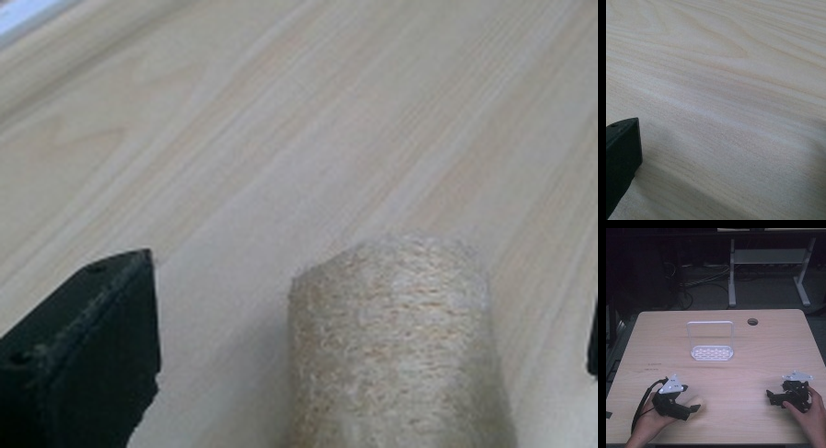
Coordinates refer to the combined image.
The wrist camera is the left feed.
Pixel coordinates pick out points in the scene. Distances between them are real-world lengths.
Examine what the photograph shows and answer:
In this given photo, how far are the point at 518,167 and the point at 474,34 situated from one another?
2.73 inches

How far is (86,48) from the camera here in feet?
0.726

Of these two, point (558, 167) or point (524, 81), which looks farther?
point (524, 81)

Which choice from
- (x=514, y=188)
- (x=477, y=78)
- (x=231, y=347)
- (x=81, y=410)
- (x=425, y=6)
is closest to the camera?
(x=81, y=410)

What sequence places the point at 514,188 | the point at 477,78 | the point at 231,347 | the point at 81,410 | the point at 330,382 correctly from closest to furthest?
the point at 81,410, the point at 330,382, the point at 231,347, the point at 514,188, the point at 477,78

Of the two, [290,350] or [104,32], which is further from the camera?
[104,32]

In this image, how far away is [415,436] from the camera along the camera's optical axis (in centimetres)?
10.0

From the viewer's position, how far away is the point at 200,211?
0.598 ft

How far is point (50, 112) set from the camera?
203 millimetres

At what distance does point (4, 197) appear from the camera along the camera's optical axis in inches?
7.20

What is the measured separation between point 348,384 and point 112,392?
47 mm

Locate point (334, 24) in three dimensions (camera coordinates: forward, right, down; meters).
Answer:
(0.233, 0.015, -0.082)

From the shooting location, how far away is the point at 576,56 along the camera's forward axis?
0.747 ft

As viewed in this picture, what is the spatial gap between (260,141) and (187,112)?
1.15 inches

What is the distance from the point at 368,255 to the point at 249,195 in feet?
0.247

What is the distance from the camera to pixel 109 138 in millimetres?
197

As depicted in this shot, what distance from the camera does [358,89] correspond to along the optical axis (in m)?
0.213

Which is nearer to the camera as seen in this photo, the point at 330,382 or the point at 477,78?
the point at 330,382

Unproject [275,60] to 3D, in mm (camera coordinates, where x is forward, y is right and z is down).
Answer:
(220, -9, -63)

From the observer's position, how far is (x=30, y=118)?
0.660 ft

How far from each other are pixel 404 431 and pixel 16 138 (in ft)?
0.538

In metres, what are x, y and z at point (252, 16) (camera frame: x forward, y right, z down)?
(0.234, -0.019, -0.084)
